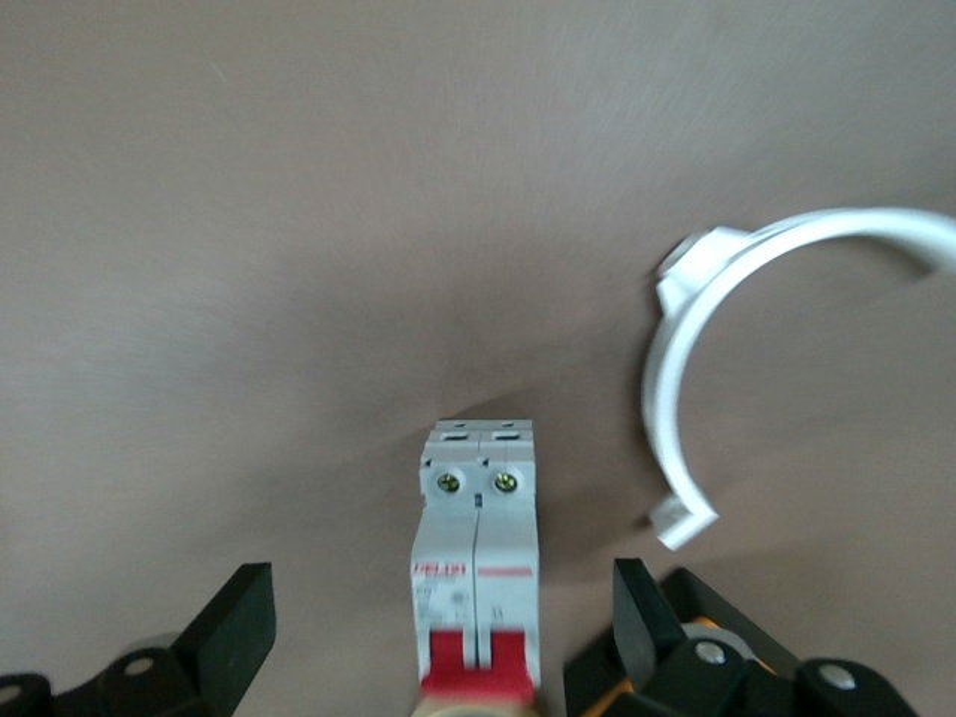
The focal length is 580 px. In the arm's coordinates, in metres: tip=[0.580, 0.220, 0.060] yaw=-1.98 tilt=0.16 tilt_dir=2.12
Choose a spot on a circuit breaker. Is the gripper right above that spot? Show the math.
Circuit breaker: at (475, 568)
Spot straight below the gripper: (444, 568)
Error right in the image ≈ 0.009 m
Error up in the image ≈ 0.001 m
Image right, in the arm's axes = (cos(yaw), sin(yaw)) = (cos(-1.98), sin(-1.98)) = (-0.398, -0.917)
Image up, in the arm's axes = (-sin(yaw), cos(yaw)) = (0.917, -0.398)
Move = error right × image right + error up × image up = 0.009 × (-0.398, -0.917) + 0.001 × (0.917, -0.398) = (-0.003, -0.009) m
Target = tip + move = (0.580, 0.220) + (-0.003, -0.009) = (0.577, 0.211) m
Distance to move = √((-0.003)² + (-0.009)²) = 0.009 m
Lined up (within 0.02 m)? 0.009 < 0.02, so yes
